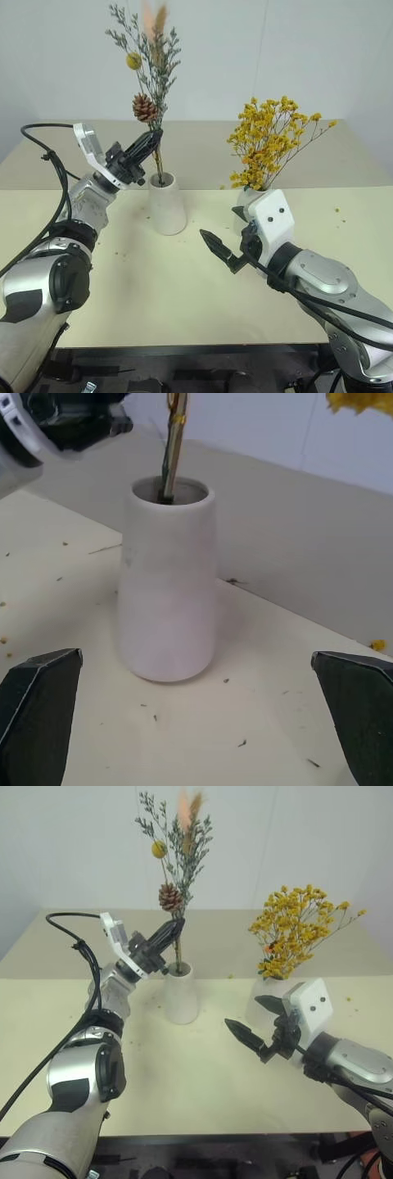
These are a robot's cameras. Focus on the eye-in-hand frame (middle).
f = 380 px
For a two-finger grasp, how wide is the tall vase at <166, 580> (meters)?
0.065 m.
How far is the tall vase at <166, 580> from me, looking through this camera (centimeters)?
24.4 cm.
